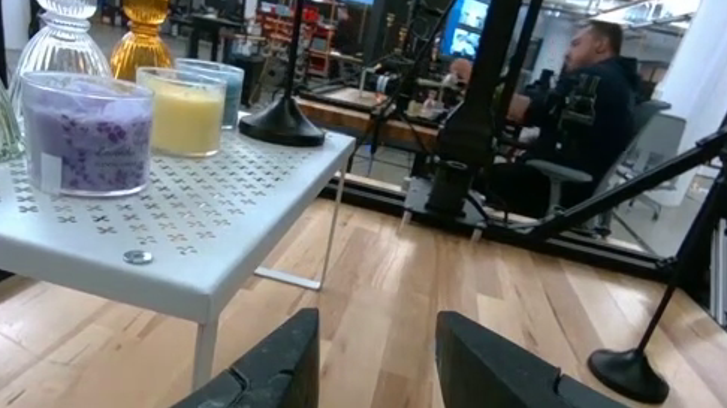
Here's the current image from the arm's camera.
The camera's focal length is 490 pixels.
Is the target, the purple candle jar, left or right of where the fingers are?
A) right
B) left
B)

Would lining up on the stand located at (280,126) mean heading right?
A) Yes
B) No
B)

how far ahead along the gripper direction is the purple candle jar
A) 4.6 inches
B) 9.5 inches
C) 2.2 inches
A)

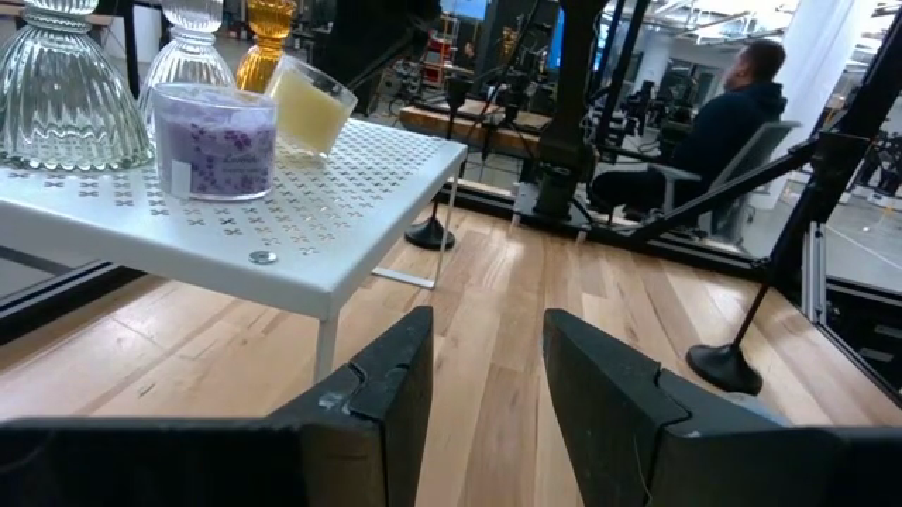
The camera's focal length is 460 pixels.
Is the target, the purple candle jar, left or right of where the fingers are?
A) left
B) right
A)

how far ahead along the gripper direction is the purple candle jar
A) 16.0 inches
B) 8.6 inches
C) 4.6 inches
C)

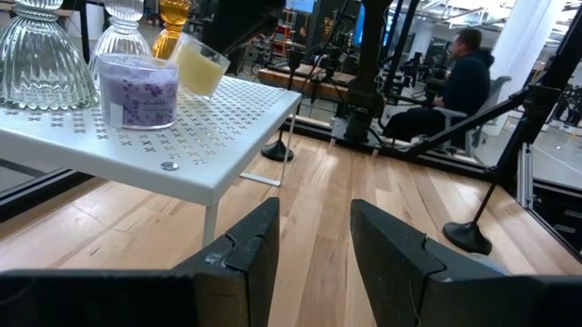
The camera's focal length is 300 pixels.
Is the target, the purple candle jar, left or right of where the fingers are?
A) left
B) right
A)

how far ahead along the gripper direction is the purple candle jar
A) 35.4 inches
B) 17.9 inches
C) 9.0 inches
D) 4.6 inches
D)

